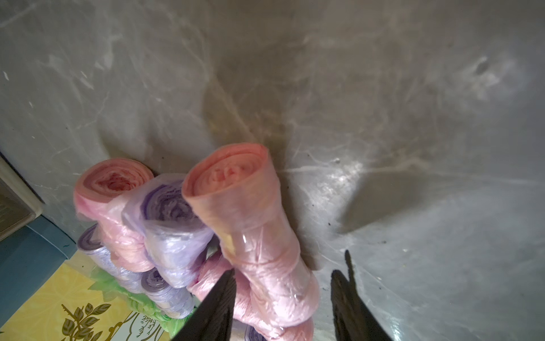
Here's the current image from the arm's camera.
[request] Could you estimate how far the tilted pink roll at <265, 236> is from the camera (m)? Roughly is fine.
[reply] The tilted pink roll at <265, 236> sits about 0.08 meters away.
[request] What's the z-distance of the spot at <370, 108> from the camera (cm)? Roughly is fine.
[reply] Depth: 7 centimeters.
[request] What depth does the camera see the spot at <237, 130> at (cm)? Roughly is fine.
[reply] It's roughly 9 centimeters from the lens.
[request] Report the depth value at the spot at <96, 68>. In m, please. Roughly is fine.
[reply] That's 0.10 meters.
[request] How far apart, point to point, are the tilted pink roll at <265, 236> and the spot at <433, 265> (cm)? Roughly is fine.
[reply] The distance is about 9 centimeters.
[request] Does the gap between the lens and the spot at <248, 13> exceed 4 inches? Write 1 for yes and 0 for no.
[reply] 0
